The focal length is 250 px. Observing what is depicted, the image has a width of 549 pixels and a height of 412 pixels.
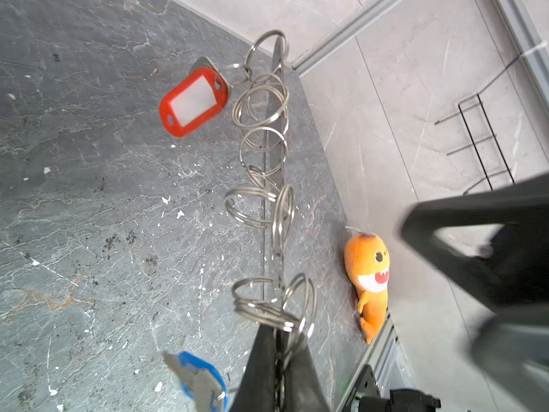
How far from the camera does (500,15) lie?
1.653 feet

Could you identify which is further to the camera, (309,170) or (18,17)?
(309,170)

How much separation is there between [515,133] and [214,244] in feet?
2.158

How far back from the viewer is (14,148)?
0.225 m

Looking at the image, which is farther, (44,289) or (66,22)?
(66,22)

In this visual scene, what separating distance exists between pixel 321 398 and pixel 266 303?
0.028 metres

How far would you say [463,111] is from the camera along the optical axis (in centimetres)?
57.4

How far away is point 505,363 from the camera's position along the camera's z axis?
6.3cm

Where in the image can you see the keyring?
(261, 312)

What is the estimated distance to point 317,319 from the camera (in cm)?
48.0

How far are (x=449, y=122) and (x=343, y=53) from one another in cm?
34.6

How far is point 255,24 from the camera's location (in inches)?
22.77

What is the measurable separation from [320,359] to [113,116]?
0.468 meters

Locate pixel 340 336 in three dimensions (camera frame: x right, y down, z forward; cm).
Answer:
(13.3, 24.3, 52.0)

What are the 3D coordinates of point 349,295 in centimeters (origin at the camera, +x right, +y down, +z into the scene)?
(17.7, 19.1, 59.8)

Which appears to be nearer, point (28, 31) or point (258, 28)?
point (28, 31)

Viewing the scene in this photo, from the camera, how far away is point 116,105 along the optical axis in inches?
11.92

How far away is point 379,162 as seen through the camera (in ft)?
2.316
